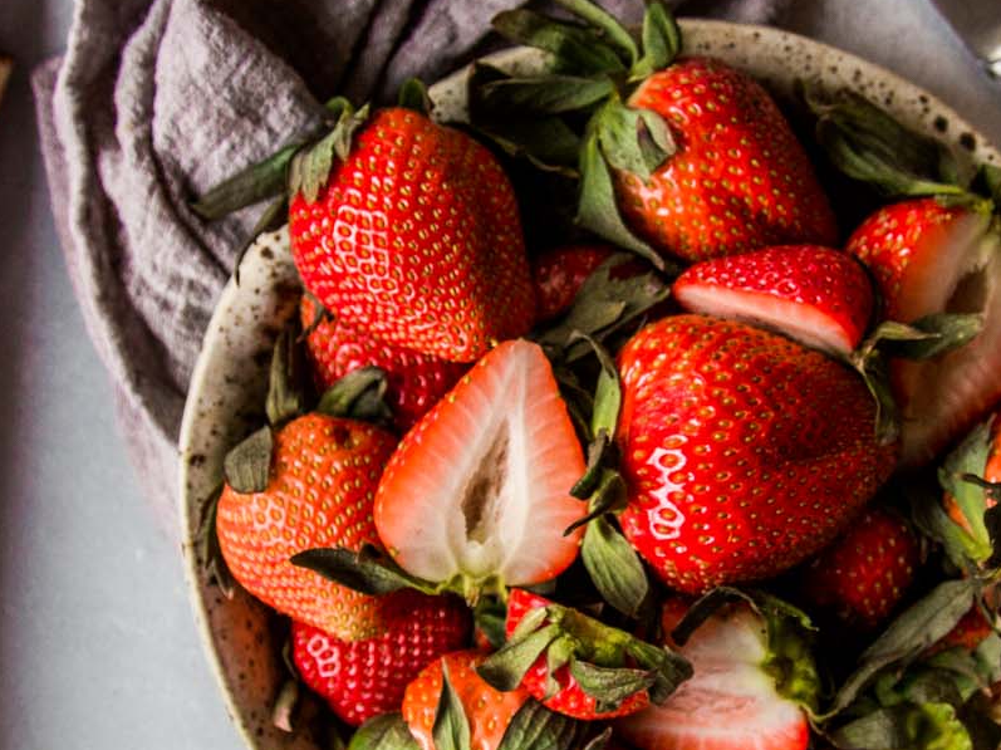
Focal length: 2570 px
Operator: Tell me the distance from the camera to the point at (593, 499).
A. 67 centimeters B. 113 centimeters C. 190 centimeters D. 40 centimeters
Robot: D
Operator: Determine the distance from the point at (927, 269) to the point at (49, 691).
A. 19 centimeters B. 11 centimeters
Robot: A
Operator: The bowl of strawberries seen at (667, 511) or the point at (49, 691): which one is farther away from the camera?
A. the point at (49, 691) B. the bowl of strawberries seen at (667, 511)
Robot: A
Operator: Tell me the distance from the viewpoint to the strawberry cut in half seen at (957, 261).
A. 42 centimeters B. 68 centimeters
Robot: A
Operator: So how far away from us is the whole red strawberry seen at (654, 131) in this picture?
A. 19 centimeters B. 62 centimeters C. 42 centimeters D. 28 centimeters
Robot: C
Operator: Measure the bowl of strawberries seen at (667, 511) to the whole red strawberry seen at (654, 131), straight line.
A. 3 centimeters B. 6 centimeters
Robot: B
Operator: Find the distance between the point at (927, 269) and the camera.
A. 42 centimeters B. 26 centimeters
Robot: A
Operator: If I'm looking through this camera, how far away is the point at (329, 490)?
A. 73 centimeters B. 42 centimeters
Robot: B
